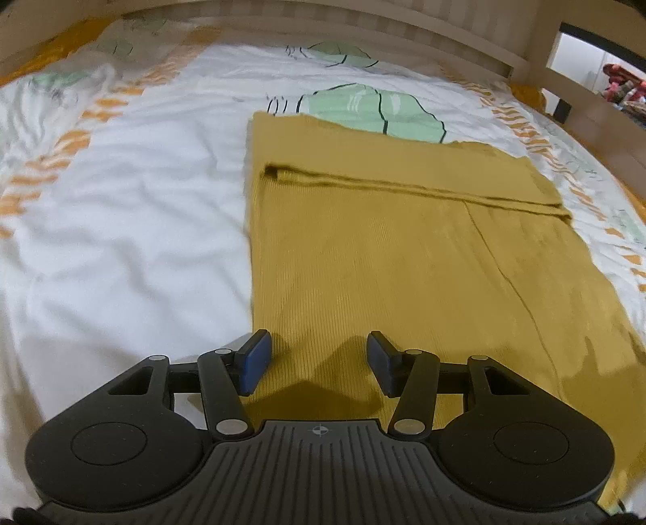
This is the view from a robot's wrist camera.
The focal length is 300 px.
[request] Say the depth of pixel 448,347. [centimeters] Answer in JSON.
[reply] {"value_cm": 15.7}
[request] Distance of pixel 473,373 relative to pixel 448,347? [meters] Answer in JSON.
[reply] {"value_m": 0.082}
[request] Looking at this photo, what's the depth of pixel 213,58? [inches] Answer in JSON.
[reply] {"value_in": 21.8}
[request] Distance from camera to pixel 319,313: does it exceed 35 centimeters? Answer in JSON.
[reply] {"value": false}
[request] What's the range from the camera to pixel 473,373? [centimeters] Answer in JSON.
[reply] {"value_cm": 8.1}
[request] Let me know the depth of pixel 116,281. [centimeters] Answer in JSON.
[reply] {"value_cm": 15.1}
